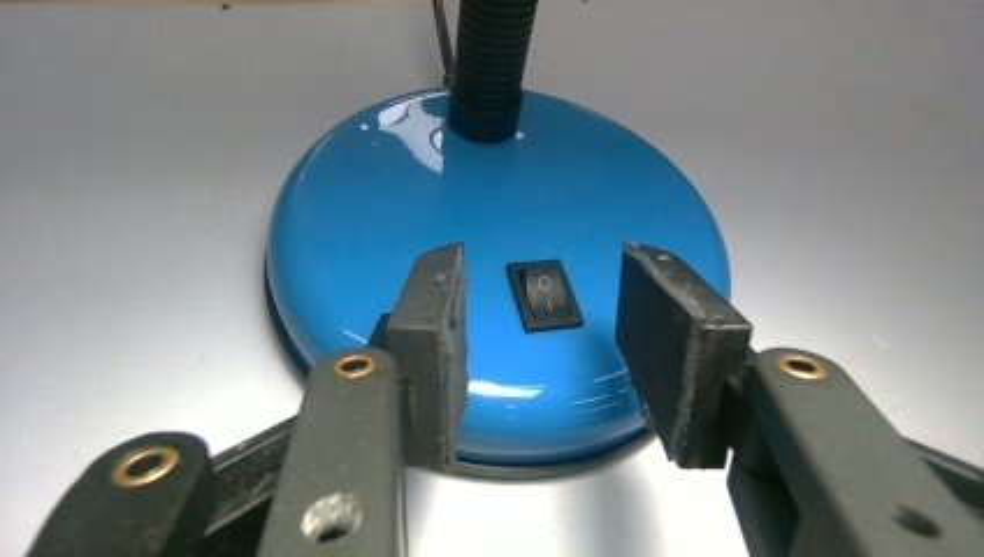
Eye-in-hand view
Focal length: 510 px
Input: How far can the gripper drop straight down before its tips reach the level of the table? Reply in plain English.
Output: I'd estimate 4 cm.
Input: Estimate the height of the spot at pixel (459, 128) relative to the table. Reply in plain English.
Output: Its height is 3 cm.
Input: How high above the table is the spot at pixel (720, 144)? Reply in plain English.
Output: It's 0 cm up.
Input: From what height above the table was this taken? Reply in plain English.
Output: The camera is at 13 cm.
